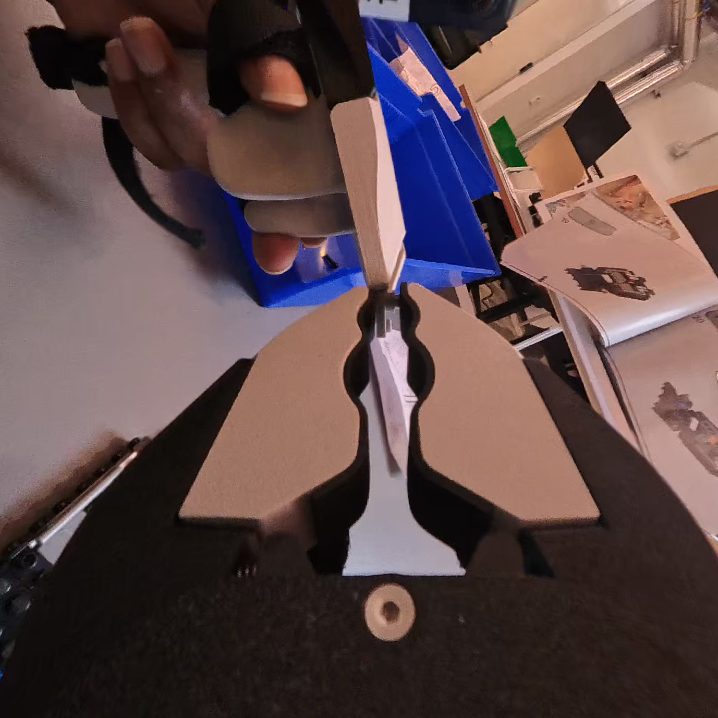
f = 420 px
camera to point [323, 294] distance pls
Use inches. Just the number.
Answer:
10.8
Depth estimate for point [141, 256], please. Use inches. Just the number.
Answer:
8.7
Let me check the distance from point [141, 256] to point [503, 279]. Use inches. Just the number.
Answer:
96.9
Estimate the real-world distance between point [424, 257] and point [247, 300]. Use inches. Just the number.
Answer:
10.9
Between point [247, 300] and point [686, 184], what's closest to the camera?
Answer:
point [247, 300]
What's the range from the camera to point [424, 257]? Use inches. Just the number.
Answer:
19.3
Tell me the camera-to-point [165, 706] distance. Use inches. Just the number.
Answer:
1.9
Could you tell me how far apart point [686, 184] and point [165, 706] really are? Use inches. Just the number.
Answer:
202.1
